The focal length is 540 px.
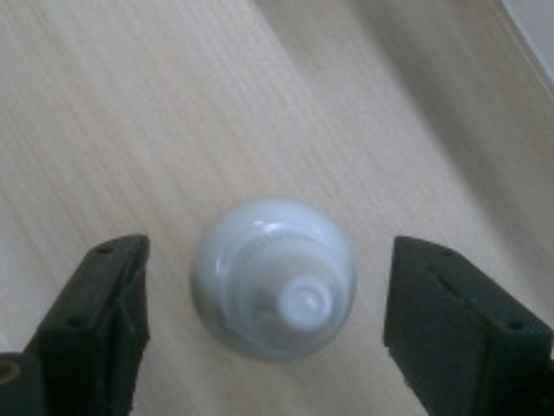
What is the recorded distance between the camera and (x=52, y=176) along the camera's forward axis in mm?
140

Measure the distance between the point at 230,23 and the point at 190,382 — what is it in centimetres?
9.9

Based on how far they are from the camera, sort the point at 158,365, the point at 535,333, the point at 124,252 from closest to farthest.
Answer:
the point at 535,333 < the point at 124,252 < the point at 158,365

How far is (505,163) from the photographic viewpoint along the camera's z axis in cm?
15.6

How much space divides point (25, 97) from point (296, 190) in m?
0.078

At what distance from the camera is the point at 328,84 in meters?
0.151

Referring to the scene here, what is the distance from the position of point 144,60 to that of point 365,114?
62mm

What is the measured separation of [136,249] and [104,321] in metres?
0.027

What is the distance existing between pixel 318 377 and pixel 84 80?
0.103 m

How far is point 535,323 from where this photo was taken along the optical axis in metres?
0.074

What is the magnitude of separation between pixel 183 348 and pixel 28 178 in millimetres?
63

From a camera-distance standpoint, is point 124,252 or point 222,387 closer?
point 124,252

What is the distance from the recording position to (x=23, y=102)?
0.140 metres

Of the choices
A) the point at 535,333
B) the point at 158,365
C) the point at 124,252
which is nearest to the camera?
the point at 535,333

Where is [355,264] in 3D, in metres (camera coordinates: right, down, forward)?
(0.021, 0.016, 0.150)

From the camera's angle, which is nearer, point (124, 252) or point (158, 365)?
point (124, 252)

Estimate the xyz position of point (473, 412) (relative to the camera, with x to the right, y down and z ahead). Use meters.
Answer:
(0.027, 0.028, 0.075)

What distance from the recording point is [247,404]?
0.473 ft

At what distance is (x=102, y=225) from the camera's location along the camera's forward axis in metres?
0.141

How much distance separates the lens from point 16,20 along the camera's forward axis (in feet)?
0.461

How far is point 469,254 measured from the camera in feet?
0.505

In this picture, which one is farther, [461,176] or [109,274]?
[461,176]

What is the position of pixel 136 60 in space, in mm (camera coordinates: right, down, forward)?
(-38, -40, 144)
